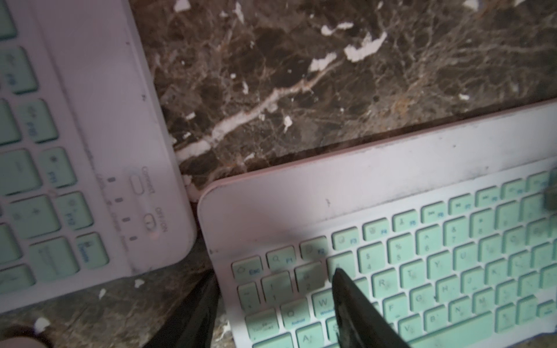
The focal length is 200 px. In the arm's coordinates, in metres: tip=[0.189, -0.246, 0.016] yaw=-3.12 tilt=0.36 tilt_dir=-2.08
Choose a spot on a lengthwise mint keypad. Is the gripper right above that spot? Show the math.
Lengthwise mint keypad: at (453, 264)
Going straight down, the gripper lands at: (274, 279)
Gap right in the picture ≈ 0.097 m
Gap up in the picture ≈ 0.001 m
Picture right, in the arm's axes = (cos(yaw), sin(yaw)) = (cos(-3.12), sin(-3.12)) = (-1.000, -0.022)
Picture up, in the arm's axes = (-sin(yaw), cos(yaw)) = (0.022, -1.000)
Move = gap right * picture right + gap up * picture up = 0.097 * (-1.000, -0.022) + 0.001 * (0.022, -1.000) = (-0.097, -0.003) m
Goal = tip + move = (0.189, -0.246) + (-0.097, -0.003) = (0.092, -0.249) m
Length of the move = sqrt((-0.097)^2 + (-0.003)^2) = 0.097 m
Lined up (within 0.02 m)? 0.097 >= 0.02, so no
